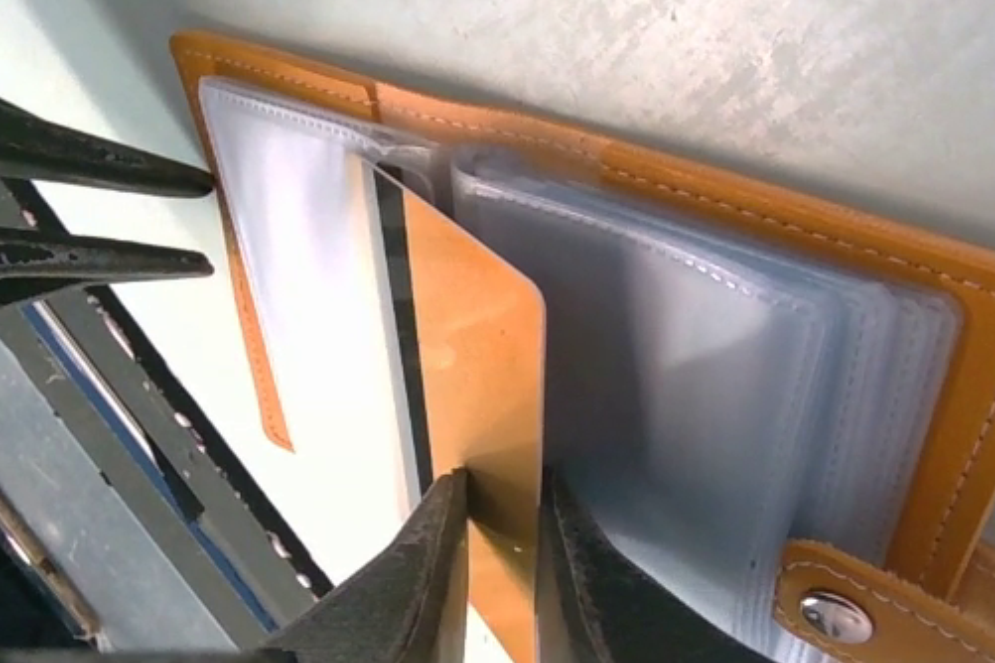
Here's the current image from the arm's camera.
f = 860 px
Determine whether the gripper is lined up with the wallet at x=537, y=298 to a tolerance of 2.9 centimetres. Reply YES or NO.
NO.

